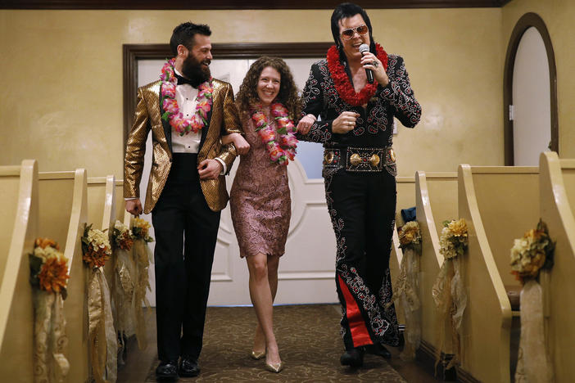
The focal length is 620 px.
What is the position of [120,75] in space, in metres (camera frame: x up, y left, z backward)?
(0.89, 1.28, -4.79)

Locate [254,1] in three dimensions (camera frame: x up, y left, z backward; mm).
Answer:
(1477, 257, -4836)

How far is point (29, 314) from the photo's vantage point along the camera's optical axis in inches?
73.7

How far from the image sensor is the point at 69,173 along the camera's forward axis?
2441 mm

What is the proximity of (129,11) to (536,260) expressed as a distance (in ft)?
12.8

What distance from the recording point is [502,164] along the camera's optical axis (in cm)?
484

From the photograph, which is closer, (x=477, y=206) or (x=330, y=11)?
(x=477, y=206)

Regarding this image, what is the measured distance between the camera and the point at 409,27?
4.92 metres

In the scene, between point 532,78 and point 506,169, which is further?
point 532,78

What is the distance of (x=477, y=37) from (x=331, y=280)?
2256 millimetres

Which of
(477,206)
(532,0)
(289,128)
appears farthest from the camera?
(532,0)

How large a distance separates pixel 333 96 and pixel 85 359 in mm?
1496

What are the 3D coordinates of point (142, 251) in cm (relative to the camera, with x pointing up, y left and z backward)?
(-30, 73, -315)

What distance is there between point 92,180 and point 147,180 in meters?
1.76

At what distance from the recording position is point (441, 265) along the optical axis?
2625mm

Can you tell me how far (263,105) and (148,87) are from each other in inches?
21.5

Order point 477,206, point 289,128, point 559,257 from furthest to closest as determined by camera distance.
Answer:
point 289,128
point 477,206
point 559,257

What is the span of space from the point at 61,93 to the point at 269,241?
2.68 metres

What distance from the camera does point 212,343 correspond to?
3402 millimetres

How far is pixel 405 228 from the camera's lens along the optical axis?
304 cm

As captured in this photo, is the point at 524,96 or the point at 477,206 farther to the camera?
the point at 524,96

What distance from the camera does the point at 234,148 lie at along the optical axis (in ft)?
9.31

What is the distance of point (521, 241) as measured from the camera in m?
1.89
